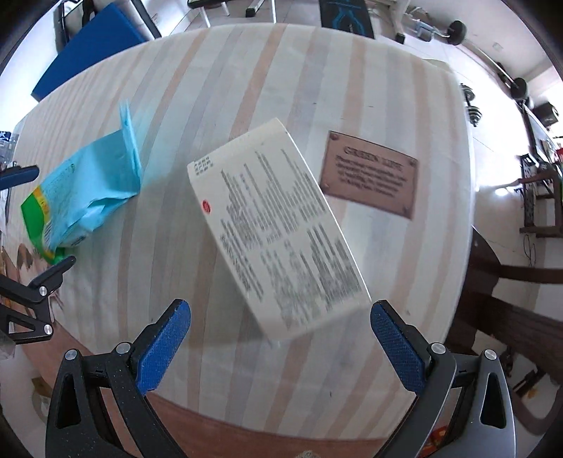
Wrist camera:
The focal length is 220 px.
Is the spot at pixel x=170, y=335 nearer to the point the photo was taken from than the spot at pixel x=391, y=154? -> yes
Is the white box seen at x=274, y=226 nearer to the point the photo was taken from than the spot at pixel x=190, y=266? -> yes
Is the spot at pixel x=96, y=296 nearer to the point the photo was taken from than the spot at pixel x=445, y=186? -> no
